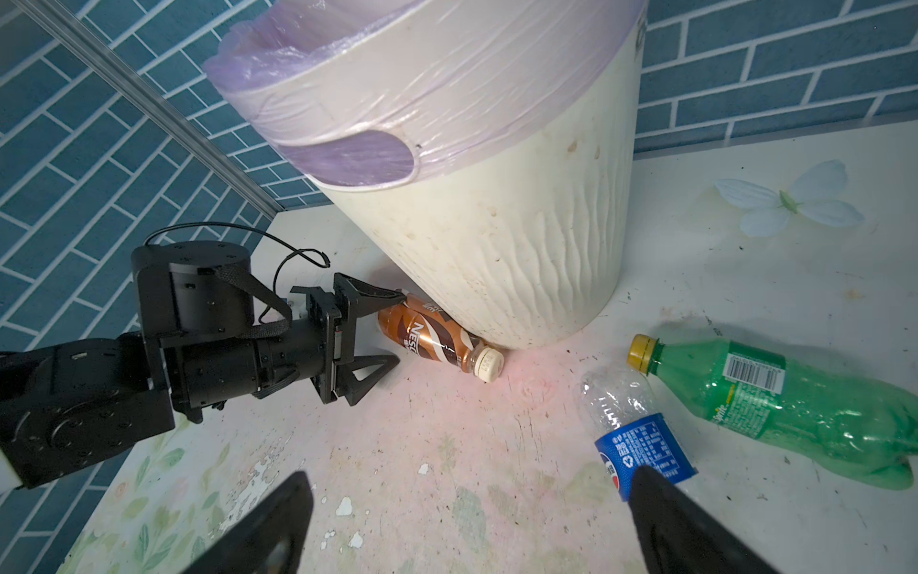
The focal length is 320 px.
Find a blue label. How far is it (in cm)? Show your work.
Position in the image: (641, 443)
Opposite edges: (610, 474), (677, 442)
Apparent size = √((677 − 610)² + (474 − 442)²) = 74 px
Physical size ≈ 5.1 cm
Depth = focal length × physical size ÷ apparent size = 320 × 5.1 ÷ 74 = 22.1 cm
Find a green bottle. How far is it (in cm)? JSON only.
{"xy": [795, 408], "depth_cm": 20.9}
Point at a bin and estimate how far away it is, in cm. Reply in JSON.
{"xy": [497, 224], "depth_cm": 19.1}
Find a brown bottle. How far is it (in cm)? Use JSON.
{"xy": [437, 343], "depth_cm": 34.7}
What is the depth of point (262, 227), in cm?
79.4
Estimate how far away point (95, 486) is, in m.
0.55
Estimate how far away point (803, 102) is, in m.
0.36
